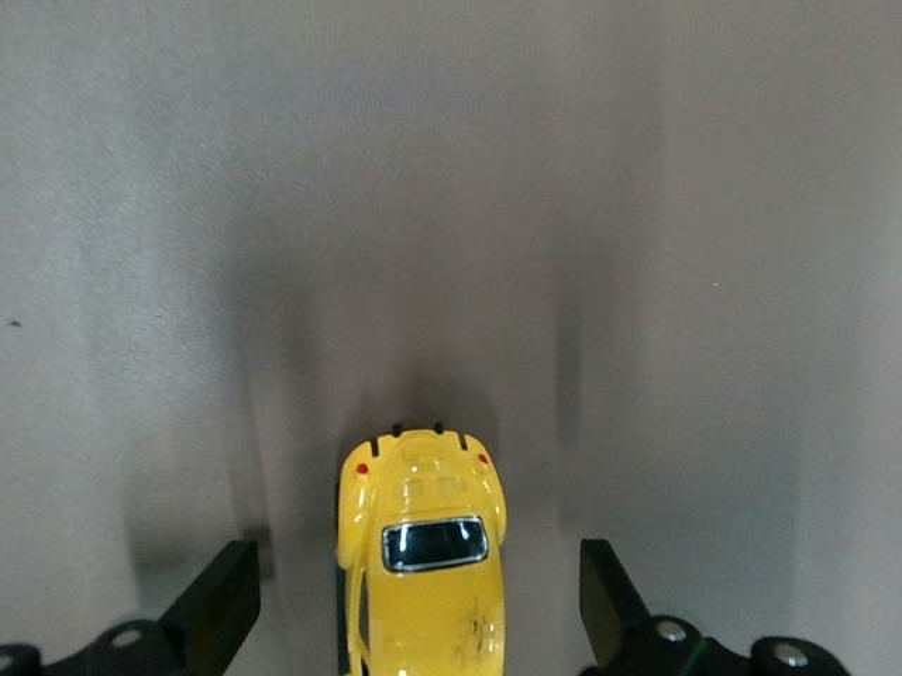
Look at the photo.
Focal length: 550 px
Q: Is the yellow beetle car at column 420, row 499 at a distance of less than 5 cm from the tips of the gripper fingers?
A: Yes.
